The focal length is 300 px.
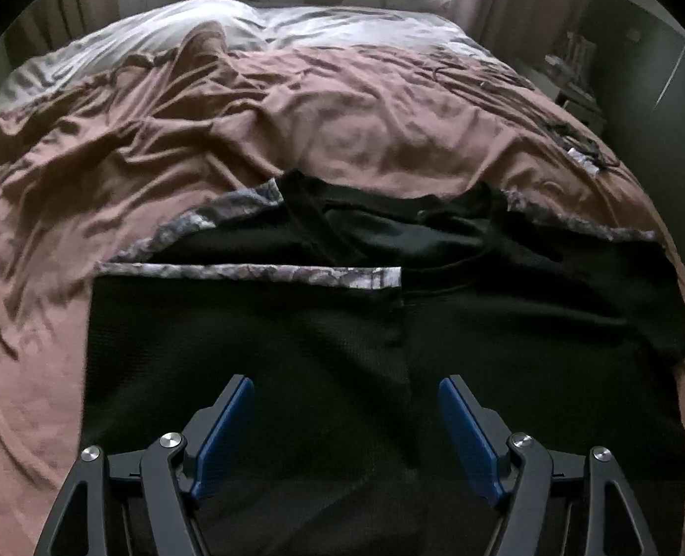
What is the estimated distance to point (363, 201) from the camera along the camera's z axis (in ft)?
0.797

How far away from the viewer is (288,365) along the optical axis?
174 millimetres

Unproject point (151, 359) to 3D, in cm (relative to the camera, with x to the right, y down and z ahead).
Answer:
(-12.1, 5.0, 16.0)

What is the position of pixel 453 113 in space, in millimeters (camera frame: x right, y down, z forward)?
(138, -208, 322)

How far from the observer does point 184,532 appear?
3.8 cm

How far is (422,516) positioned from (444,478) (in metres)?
0.027

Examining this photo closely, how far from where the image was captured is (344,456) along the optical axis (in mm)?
148

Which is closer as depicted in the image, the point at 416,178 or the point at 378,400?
the point at 378,400

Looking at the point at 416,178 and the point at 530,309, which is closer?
the point at 530,309

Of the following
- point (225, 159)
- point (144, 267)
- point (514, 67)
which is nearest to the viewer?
point (144, 267)

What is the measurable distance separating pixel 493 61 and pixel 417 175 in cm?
65.7

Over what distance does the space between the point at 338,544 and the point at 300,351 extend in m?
0.118

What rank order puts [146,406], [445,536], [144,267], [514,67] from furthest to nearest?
[514,67] → [144,267] → [146,406] → [445,536]

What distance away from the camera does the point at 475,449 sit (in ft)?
0.237

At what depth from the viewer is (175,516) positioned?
0.042 metres

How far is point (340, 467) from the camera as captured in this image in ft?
0.473

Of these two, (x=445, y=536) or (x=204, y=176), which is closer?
(x=445, y=536)

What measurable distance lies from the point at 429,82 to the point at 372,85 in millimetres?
138

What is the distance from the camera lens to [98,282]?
0.576 ft

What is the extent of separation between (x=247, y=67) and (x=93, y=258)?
36.2 centimetres

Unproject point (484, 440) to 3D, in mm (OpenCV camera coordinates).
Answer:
(40, 45, 70)

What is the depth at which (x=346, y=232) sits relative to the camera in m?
0.223

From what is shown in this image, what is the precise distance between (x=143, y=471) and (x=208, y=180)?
239 mm
